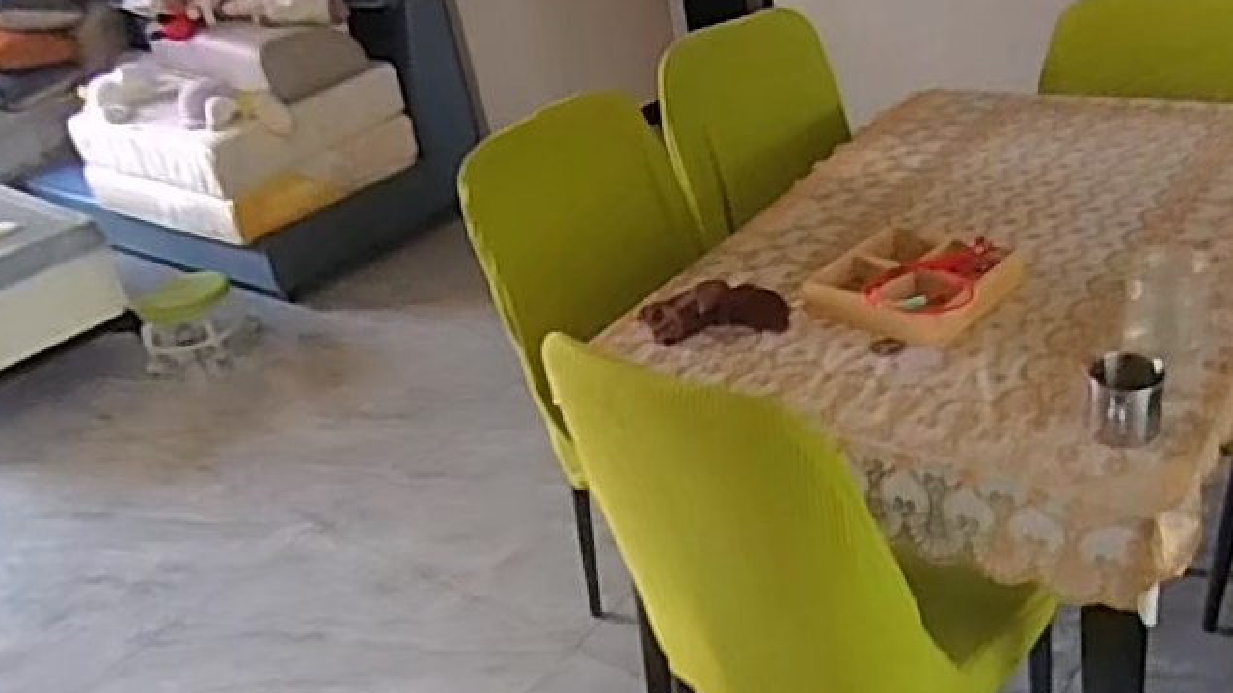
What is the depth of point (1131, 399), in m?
1.060
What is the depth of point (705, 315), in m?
1.406
